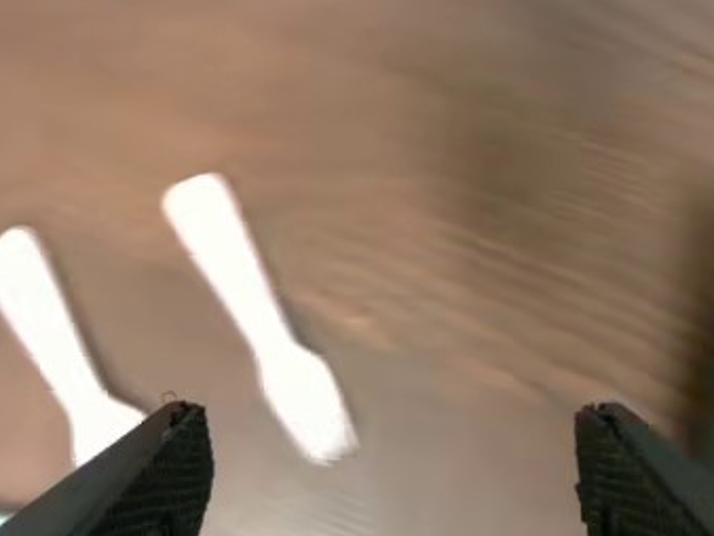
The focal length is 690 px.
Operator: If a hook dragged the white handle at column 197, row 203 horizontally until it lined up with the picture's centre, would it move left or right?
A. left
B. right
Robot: B. right
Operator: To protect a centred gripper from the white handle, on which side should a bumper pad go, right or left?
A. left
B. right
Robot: A. left
